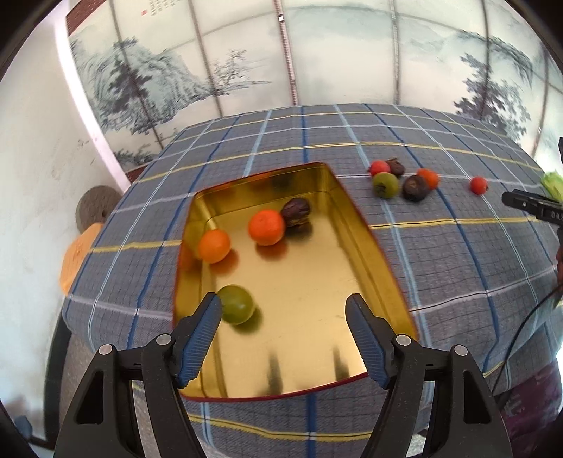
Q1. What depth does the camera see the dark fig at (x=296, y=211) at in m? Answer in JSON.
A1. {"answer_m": 0.237}

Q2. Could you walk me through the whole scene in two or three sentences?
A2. A shiny gold tray holding four round, fruit-like items in orange, green and dark brown sits on a table with a plaid cloth. More of these items in red, orange, green and dark tones lie on the cloth beyond it, and black gripper fingers reach in from the bottom. Behind the table are panels printed with a misty landscape, and part of another dark device shows at the right edge.

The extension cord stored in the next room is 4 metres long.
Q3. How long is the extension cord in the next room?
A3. 4 metres

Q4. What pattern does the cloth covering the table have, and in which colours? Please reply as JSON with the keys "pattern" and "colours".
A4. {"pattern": "plaid", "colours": ["grey", "blue", "yellow", "white"]}

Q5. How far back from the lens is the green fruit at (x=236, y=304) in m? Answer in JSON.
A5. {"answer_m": 0.172}

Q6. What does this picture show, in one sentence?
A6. A black gripper is poised over a gold tray of small round fruit-like items on a cloth-covered table, with more of them scattered farther back.

